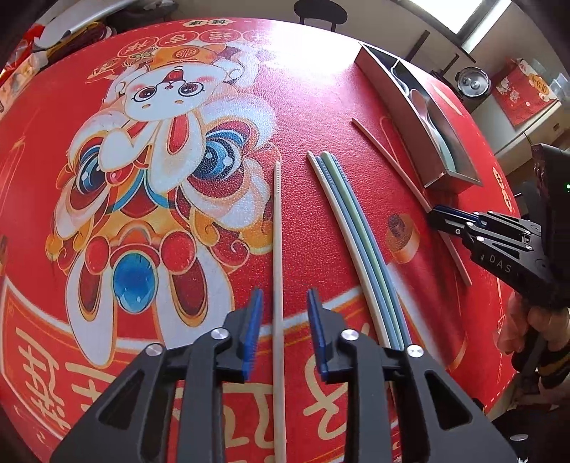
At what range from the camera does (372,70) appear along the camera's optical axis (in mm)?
237

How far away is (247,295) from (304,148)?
0.413 ft

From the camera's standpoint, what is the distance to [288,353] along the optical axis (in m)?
0.123

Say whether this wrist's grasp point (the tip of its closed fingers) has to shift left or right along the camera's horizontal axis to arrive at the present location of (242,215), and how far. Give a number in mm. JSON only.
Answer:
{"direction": "left", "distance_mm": 27}

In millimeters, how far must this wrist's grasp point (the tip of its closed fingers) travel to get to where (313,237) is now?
45

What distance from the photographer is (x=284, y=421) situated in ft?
0.347

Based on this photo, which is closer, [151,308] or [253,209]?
[151,308]

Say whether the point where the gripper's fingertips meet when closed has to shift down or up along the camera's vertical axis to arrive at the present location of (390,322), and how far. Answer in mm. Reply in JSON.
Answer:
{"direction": "down", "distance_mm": 27}

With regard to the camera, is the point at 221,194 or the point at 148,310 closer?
the point at 148,310

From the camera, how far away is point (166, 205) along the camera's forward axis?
13.4 centimetres

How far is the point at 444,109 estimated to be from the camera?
1.052ft

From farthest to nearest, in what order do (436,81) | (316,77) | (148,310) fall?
(436,81) > (316,77) > (148,310)

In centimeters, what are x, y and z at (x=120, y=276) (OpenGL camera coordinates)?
(-10.6, -2.6, -11.2)

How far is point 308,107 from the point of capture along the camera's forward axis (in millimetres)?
195

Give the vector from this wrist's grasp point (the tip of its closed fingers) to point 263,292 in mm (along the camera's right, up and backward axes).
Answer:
(-12, 1, -1)

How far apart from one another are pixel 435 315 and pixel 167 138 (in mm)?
278

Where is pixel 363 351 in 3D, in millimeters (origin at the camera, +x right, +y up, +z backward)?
(28, -40, -66)

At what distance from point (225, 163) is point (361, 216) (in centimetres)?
11.0

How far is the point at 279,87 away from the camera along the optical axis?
19.9 cm

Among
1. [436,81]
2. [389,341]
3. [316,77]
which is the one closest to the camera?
[389,341]

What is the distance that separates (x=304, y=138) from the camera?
0.586 ft

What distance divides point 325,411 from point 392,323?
80 mm

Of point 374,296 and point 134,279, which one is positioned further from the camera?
point 374,296

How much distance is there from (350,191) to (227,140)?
0.349 ft

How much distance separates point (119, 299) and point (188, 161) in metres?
0.111

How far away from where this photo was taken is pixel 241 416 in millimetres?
102

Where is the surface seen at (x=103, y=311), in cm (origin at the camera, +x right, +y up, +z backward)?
(-11.8, -4.9, -10.2)
